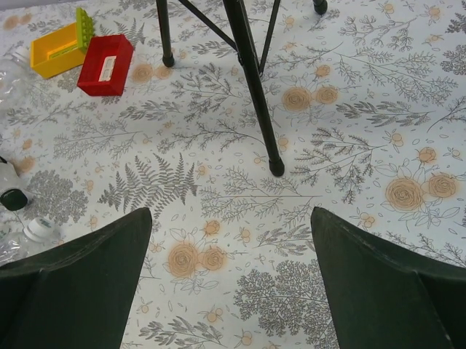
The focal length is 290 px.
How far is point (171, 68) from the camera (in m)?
0.465
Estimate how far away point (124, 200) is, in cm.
41.4
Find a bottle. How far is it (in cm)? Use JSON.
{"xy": [15, 69], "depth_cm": 56.1}
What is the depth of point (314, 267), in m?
0.328
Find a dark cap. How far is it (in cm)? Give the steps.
Position in the image: (13, 199)
Endpoints: (6, 208), (21, 192)
Size in the image = √((21 - 6)² + (208 - 192)²) = 22 px
Actual size ≈ 3.1 cm
Distance = focal length · actual size / size in the image = 290 · 3.1 / 22 = 40.9 cm
